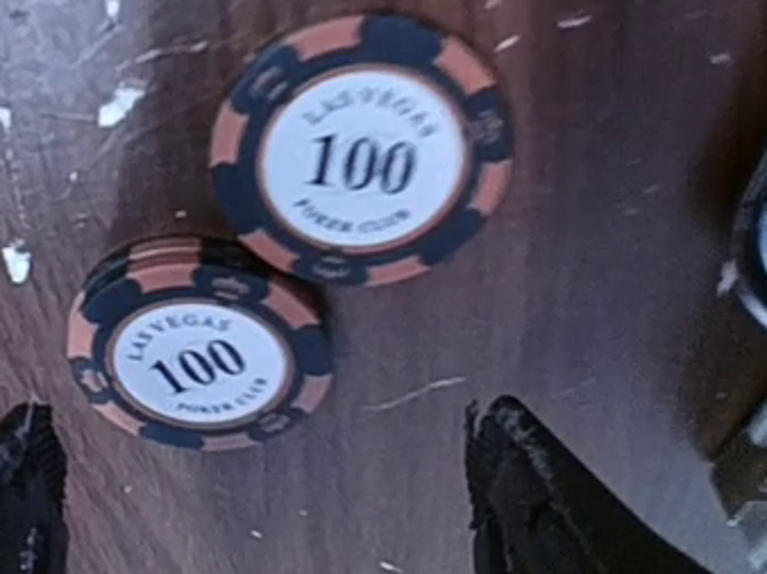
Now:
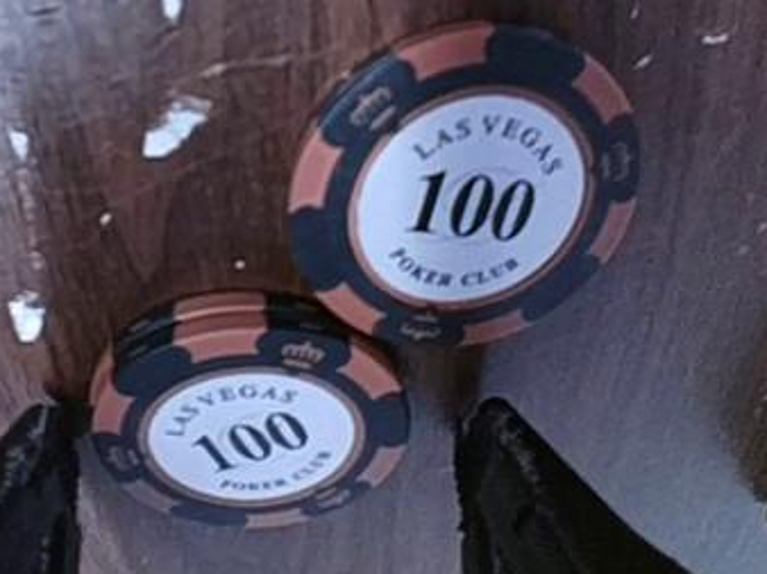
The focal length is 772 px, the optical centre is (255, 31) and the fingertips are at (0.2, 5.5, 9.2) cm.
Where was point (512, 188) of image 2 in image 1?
[393, 149]
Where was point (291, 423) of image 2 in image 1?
[229, 349]
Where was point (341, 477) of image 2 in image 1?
[278, 403]
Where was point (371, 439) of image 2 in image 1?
[298, 367]
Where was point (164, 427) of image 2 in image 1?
[125, 352]
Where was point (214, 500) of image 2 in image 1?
[173, 421]
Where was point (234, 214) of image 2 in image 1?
[172, 171]
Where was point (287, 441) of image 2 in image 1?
[227, 367]
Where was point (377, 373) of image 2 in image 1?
[295, 306]
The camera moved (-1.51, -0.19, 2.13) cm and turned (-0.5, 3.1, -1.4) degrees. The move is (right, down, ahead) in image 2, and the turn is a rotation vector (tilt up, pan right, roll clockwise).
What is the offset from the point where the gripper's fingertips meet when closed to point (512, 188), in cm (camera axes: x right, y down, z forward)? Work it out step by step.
Match in image 1: (393, 149)
Lens distortion: large, but it mostly cancels out here
Without the rotation = (393, 149) rotated by (0.5, -3.1, 1.4) degrees = (347, 144)
Shift in x = 347 − 512 = -165 px
Pixels from centre = 347 − 255 = 92 px
Depth = (focal length × move right − pixels from centre × move ahead) / shift = (772 × (-1.51) − 92 × 2.13) / (-165) = (-1165.72 − 195.96) / (-165) = -1361.68 / (-165) = 8.3 cm
Right of the camera ≈ 2.9 cm
Down from the camera ≈ 1.8 cm
Offset = (right, down, depth) − fingertips = (2.9, 1.8, 8.3) − (0.2, 5.5, 9.2) = (2.7, -3.7, -0.9) cm
Between the fingers? no
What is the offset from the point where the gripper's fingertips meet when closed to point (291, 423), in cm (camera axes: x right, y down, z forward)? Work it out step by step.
Match in image 1: (229, 349)
Lens distortion: large, but it mostly cancels out here
Without the rotation = (229, 349) rotated by (0.5, -3.1, 1.4) degrees = (180, 341)
Shift in x = 180 − 291 = -111 px
Pixels from centre = 180 − 255 = -75 px
Depth = (focal length × move right − pixels from centre × move ahead) / shift = (772 × (-1.51) − (-75) × 2.13) / (-111) = (-1165.72 − (-159.75)) / (-111) = -1005.97 / (-111) = 9.1 cm
Right of the camera ≈ 0.5 cm
Down from the camera ≈ 5.1 cm
Offset = (right, down, depth) − fingertips = (0.5, 5.1, 9.1) − (0.2, 5.5, 9.2) = (0.3, -0.4, -0.1) cm
Between the fingers? yes
